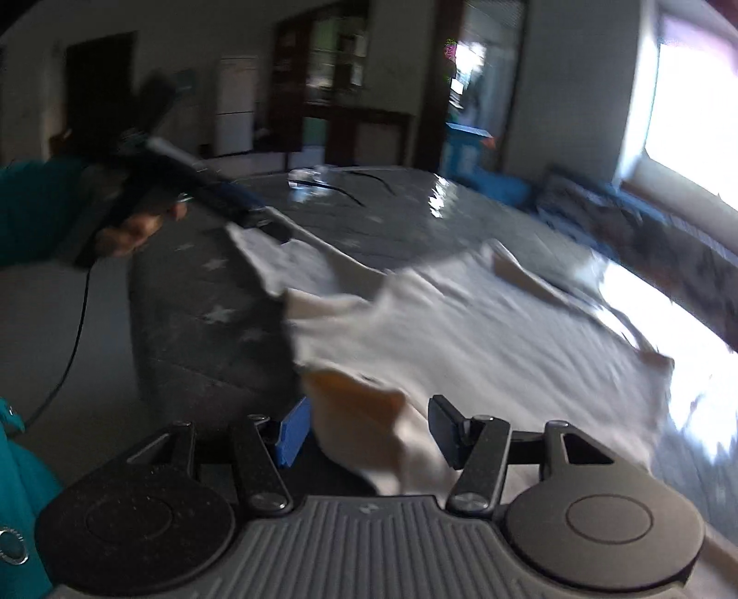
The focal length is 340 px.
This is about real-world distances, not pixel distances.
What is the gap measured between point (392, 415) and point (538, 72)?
7.861 feet

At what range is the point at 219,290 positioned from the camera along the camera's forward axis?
0.29m

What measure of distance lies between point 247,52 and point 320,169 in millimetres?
4604

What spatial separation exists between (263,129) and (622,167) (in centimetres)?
426.0

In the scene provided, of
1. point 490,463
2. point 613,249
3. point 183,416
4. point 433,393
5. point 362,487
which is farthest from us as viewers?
point 613,249

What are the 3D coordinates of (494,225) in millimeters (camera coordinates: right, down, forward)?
(217, -163, 548)

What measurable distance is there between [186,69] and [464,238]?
15.921 feet

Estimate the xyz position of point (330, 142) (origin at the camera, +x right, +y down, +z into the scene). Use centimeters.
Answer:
(-38.3, -175.3, 304.8)

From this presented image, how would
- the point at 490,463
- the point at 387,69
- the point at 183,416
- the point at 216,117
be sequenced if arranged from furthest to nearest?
the point at 216,117 → the point at 387,69 → the point at 183,416 → the point at 490,463

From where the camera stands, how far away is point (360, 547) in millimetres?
44

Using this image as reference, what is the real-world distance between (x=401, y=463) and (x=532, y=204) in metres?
1.88

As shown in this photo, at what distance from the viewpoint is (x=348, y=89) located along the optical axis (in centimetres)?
267.9

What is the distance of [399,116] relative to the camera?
2533 mm

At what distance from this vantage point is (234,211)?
24.7cm

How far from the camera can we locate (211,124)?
3686 millimetres

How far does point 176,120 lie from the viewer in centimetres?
344.4

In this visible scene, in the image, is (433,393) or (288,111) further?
(288,111)

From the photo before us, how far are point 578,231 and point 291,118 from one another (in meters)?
3.73

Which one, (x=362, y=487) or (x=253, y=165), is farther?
(x=253, y=165)

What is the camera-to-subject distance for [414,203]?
578 millimetres

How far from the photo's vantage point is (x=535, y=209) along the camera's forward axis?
160.4 centimetres

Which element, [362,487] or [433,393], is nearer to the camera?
[362,487]

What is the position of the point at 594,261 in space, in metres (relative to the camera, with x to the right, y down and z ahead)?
(0.396, -0.102, 0.502)
